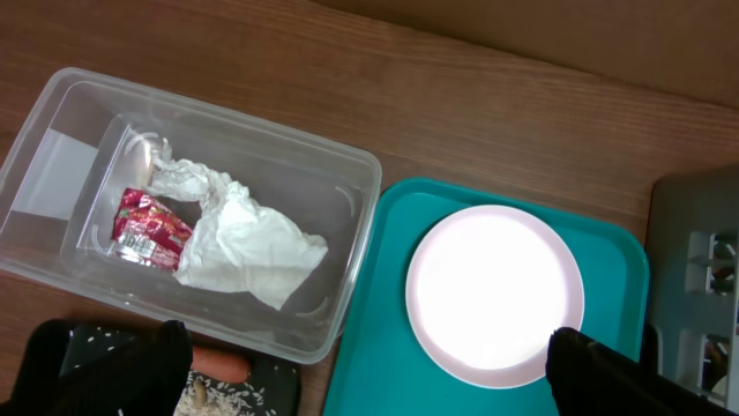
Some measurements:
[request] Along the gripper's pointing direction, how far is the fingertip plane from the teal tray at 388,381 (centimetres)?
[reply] 20.2 centimetres.
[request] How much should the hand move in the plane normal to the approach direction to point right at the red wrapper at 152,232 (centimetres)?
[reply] Left: 22.3 centimetres, down: 11.8 centimetres.
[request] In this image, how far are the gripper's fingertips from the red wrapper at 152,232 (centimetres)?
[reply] 36.3 centimetres.
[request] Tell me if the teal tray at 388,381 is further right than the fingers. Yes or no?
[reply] Yes.
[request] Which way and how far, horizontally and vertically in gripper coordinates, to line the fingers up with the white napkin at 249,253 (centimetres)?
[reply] Left: 12.1 centimetres, down: 13.4 centimetres.
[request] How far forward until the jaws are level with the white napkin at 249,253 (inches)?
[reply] 9.7 inches.
